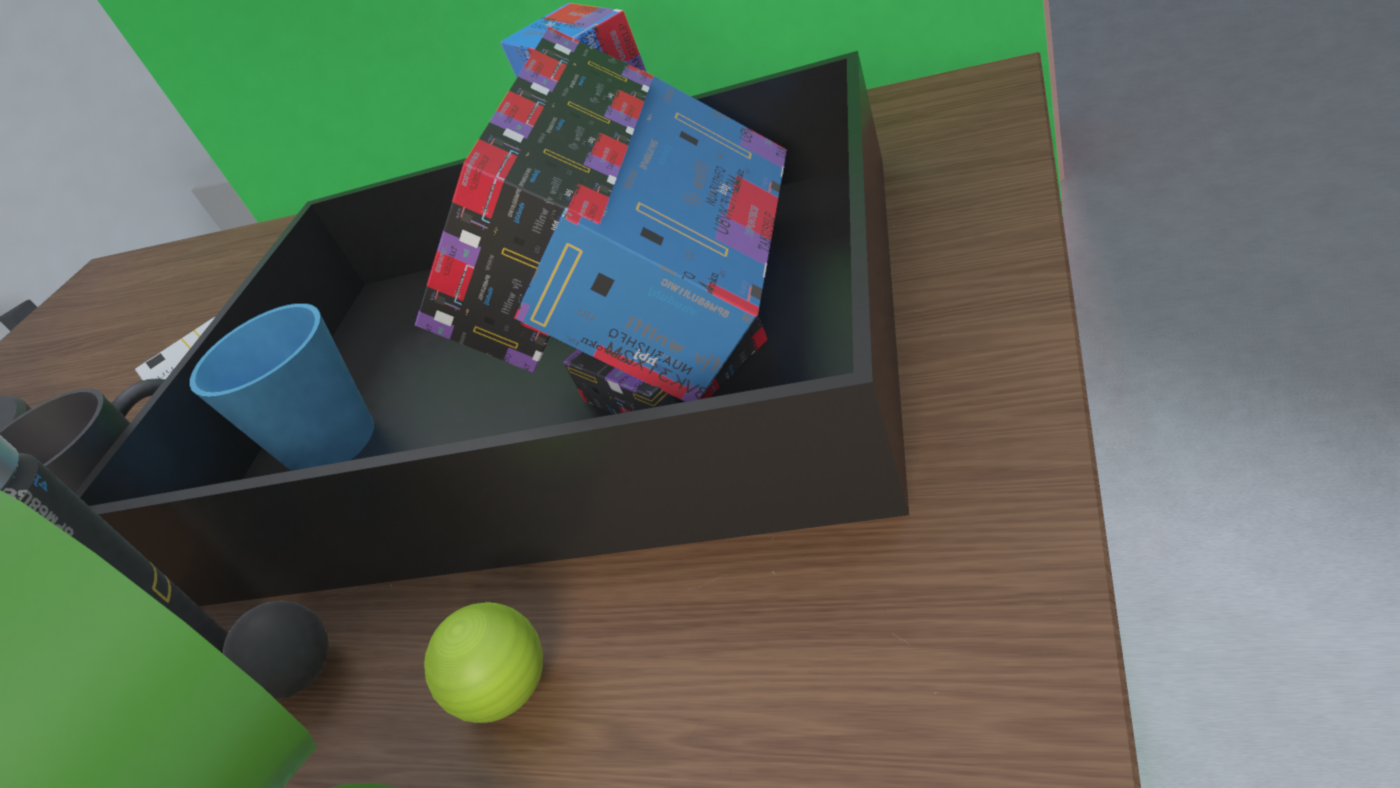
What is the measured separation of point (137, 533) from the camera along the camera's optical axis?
17.87 inches

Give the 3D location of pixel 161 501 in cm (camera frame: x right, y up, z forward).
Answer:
(-25.1, -5.0, 43.7)

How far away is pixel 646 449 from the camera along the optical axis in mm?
376

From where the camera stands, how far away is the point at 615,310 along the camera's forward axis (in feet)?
1.402

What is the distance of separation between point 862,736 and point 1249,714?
1.023m

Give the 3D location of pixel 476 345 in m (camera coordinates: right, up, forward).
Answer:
(-0.110, 0.024, 0.463)

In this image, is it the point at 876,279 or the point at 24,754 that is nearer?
the point at 24,754

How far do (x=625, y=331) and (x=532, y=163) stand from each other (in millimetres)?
85

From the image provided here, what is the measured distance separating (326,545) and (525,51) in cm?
35.7

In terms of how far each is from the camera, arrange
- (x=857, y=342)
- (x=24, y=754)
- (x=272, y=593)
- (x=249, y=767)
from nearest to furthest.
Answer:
1. (x=24, y=754)
2. (x=249, y=767)
3. (x=857, y=342)
4. (x=272, y=593)

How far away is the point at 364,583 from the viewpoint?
46.2 centimetres

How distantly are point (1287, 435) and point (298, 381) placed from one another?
4.566 feet

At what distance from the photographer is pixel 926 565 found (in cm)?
36.5

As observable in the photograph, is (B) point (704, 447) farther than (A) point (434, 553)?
No

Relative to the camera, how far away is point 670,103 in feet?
1.725

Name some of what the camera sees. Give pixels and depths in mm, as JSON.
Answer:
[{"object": "box", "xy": [529, 191], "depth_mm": 403}]

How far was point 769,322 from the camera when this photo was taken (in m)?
0.511

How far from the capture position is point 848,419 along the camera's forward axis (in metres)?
0.354
